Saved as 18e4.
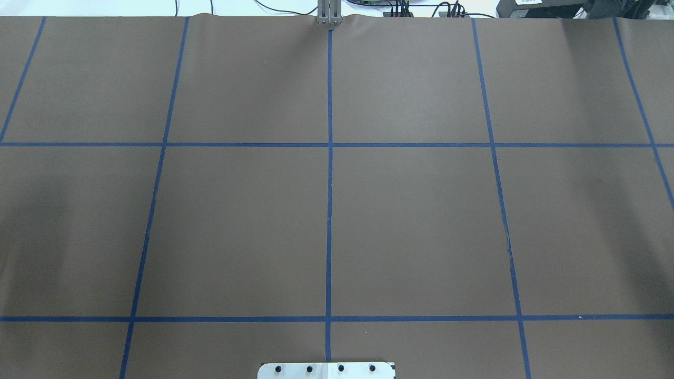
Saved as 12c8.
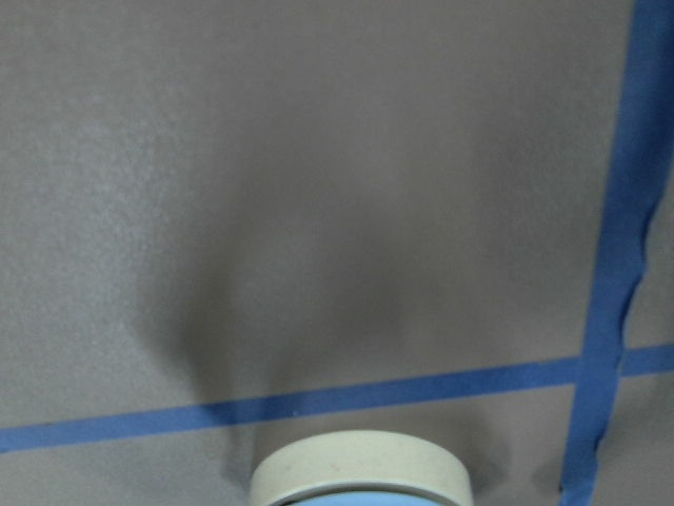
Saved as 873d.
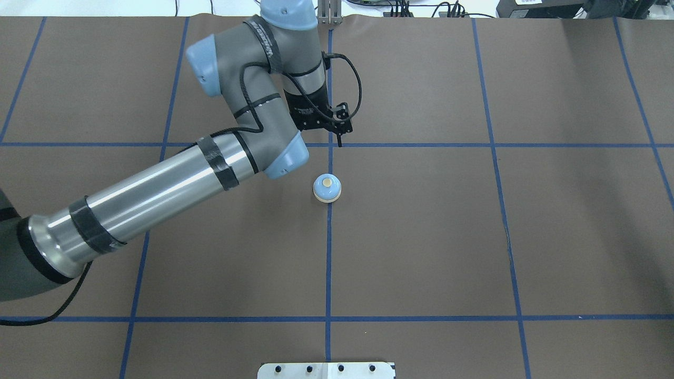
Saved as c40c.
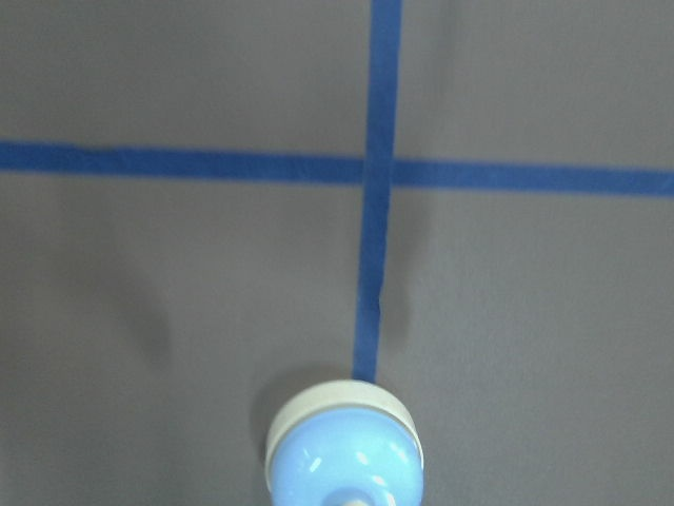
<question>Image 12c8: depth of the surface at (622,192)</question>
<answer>~98 mm</answer>
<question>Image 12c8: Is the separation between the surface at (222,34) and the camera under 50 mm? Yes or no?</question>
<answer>No</answer>
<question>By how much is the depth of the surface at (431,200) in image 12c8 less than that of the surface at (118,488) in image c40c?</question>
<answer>107 mm</answer>
